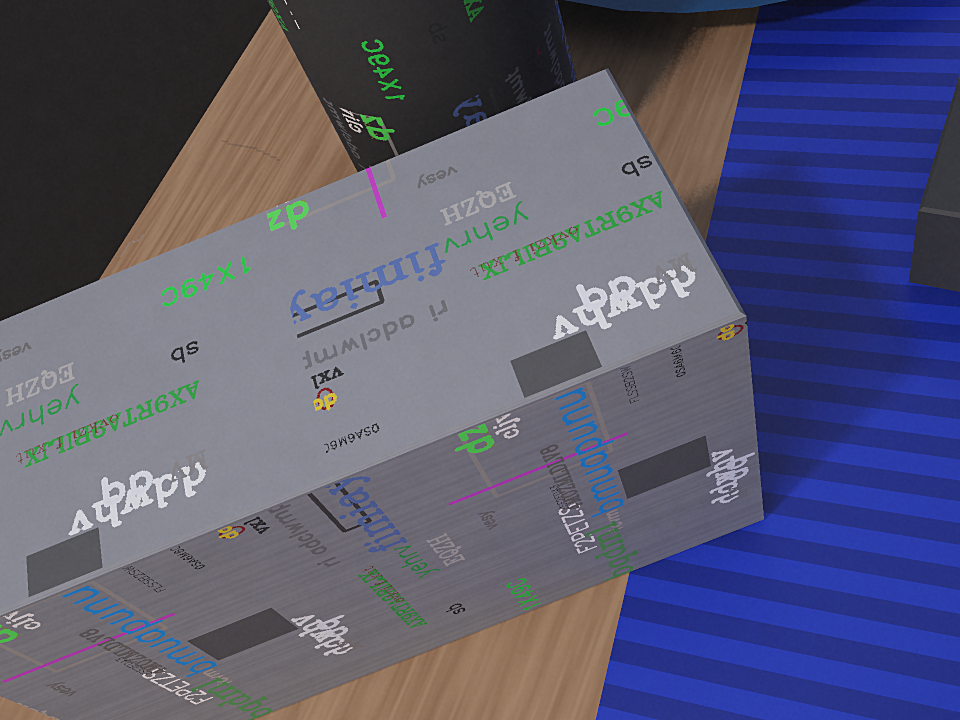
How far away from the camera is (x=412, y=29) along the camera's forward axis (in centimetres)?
25.0

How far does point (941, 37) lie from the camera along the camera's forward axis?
0.316 meters

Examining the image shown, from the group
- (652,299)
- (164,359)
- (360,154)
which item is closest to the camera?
(652,299)

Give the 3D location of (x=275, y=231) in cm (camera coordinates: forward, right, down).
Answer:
(21.8, -4.1, -2.6)

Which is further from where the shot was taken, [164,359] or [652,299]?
[164,359]

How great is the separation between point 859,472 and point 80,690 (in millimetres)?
178

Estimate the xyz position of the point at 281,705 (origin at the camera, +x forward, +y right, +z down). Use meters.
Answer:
(0.260, -0.047, 0.082)

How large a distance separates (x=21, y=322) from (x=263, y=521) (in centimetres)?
7.4

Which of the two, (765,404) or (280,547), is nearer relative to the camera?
(280,547)

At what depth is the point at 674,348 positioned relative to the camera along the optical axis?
18.4 cm

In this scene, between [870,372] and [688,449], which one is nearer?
[688,449]

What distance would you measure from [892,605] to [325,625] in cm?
12.3

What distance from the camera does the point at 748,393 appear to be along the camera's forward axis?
20.4cm

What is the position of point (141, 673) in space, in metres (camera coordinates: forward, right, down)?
(0.224, -0.069, 0.064)

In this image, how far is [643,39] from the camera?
1.134 feet

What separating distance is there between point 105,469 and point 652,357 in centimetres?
10.0

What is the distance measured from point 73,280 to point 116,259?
23.9cm

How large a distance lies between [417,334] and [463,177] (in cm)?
3.6

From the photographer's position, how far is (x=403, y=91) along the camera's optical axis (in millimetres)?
266

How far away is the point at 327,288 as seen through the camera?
0.207 m

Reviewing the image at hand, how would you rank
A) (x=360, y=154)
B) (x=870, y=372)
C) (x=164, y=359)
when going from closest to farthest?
1. (x=164, y=359)
2. (x=870, y=372)
3. (x=360, y=154)

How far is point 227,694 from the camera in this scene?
9.65 inches

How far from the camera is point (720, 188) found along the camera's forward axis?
308mm
